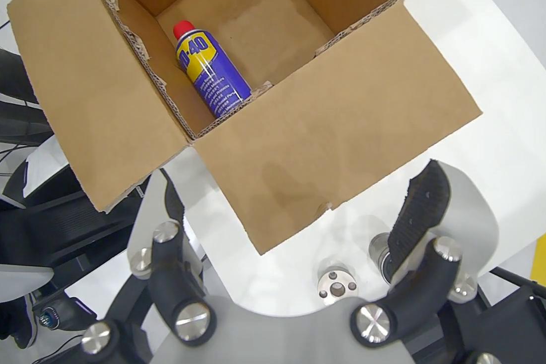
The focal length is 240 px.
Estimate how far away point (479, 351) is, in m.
0.06
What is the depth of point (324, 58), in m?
0.21
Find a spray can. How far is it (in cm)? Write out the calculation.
Location: (208, 75)
Edges: (189, 78), (225, 52)
Size in the image = √((225 − 189)² + (78 − 52)²) = 44 px
Real size ≈ 6.1 cm
Distance = focal length × real size / size in the image = 240 × 6.1 / 44 = 33.3 cm
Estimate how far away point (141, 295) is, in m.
0.08
